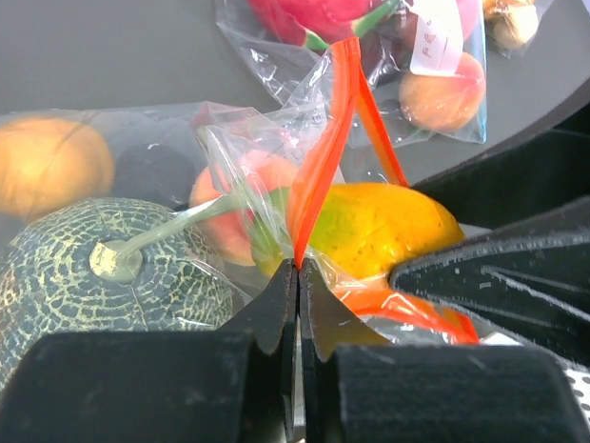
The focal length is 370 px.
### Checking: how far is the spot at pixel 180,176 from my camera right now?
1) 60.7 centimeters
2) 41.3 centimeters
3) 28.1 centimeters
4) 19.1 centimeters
3) 28.1 centimeters

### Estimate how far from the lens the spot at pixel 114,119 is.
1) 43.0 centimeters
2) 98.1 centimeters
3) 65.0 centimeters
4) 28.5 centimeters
4) 28.5 centimeters

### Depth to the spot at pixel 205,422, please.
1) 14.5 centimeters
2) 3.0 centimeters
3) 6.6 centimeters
2) 3.0 centimeters

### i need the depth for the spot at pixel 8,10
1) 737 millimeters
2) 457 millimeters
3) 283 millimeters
3) 283 millimeters

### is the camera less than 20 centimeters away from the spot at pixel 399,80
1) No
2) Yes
1) No

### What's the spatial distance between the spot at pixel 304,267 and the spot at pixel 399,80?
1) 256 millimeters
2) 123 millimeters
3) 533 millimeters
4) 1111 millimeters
1) 256 millimeters

